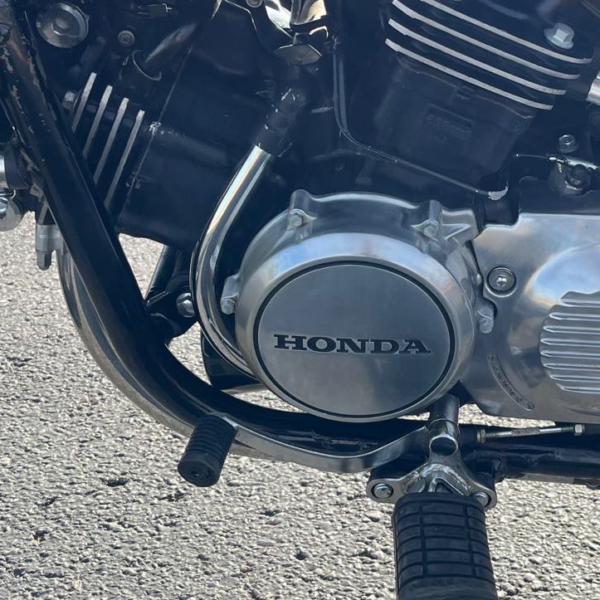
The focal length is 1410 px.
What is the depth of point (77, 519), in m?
1.246
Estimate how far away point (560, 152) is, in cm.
101.5
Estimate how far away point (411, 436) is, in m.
1.051
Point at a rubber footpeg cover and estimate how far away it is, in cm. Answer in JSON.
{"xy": [442, 553], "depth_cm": 97.8}
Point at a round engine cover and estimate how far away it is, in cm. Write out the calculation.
Position in the image: (358, 304)
Edge pixels: (237, 327), (476, 282)
Size in the image = sqrt((476 - 237)^2 + (327 - 282)^2) = 243 px
Physical size ≈ 16.9 cm
Depth = focal length * physical size / size in the image = 1410 * 16.9 / 243 = 98.1 cm
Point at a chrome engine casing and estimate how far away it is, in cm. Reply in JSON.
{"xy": [489, 335], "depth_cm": 102.1}
